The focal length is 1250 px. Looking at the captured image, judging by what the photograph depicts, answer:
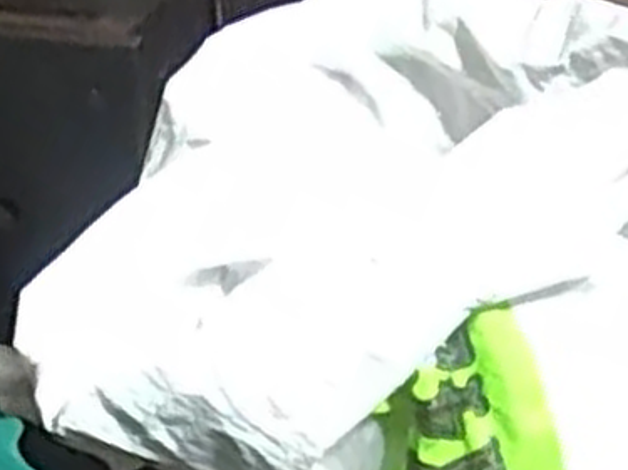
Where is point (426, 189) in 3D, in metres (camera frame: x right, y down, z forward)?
(0.065, -0.027, 0.741)

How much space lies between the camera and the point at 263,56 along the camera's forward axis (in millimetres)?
760

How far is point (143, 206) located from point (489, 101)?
20.4 centimetres

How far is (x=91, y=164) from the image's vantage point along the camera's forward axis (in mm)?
1412

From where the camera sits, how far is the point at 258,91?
763 millimetres

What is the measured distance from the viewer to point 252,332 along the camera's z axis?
717mm

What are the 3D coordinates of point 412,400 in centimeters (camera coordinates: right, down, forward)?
(3.8, 6.4, 50.2)

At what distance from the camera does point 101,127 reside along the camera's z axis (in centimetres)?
138.8

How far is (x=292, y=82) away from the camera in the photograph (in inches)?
30.11

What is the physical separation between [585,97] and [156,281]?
25.5 centimetres

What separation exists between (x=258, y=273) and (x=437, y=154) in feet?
0.42

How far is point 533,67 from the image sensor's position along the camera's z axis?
67.4 cm

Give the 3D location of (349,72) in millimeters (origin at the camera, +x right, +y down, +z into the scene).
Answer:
(21, -99, 753)

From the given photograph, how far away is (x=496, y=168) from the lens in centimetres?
71.3

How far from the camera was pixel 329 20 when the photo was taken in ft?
2.44
